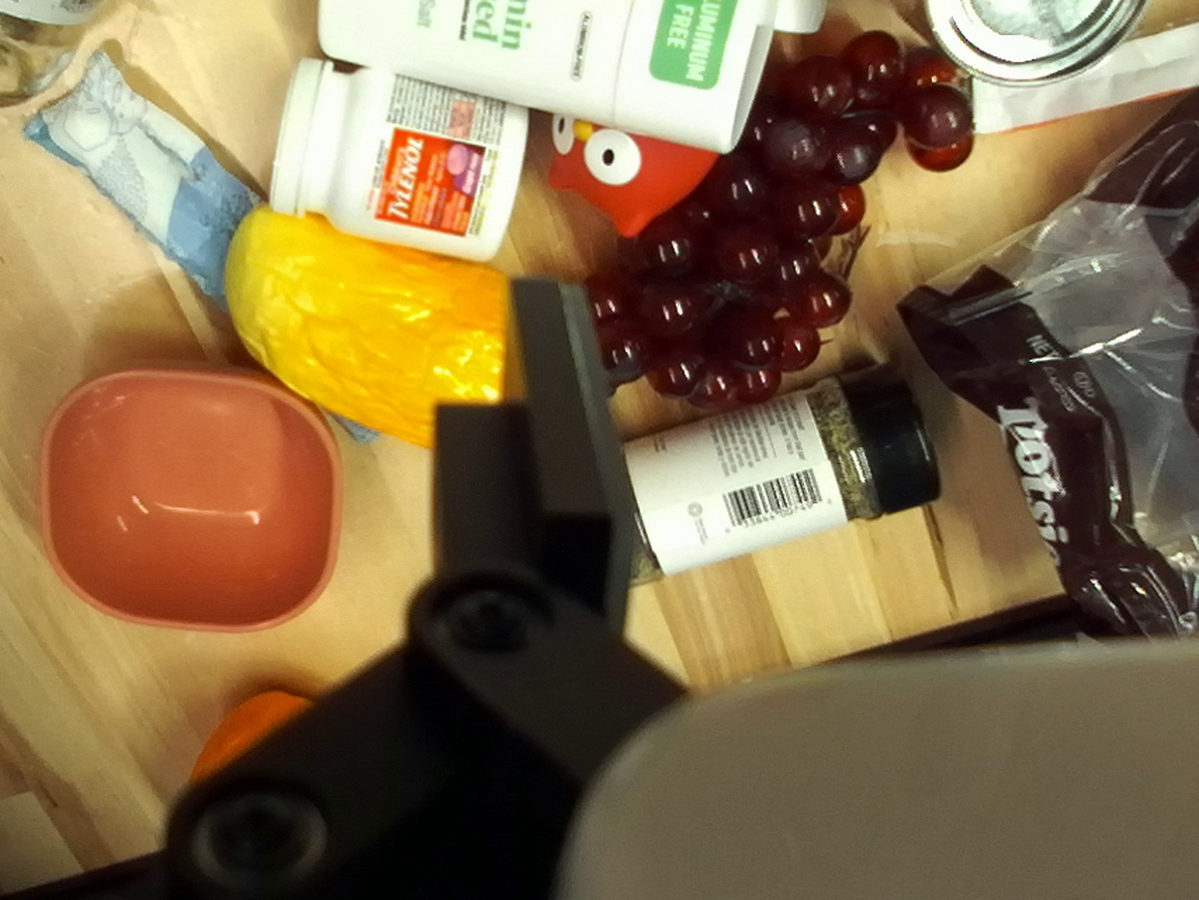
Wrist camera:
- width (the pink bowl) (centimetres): 9.5
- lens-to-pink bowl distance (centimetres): 48.9
